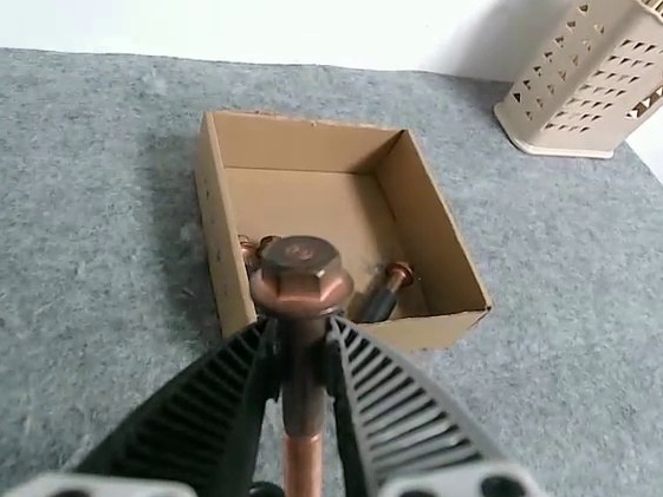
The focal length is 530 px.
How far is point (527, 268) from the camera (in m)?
0.43
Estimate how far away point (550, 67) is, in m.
0.49
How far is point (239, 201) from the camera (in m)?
0.37
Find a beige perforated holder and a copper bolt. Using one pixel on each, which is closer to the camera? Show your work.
Beige perforated holder: pixel (604, 67), depth ≈ 44.8 cm
Copper bolt: pixel (299, 281), depth ≈ 11.0 cm
Compare the depths: 11.0 < 44.8
Answer: copper bolt
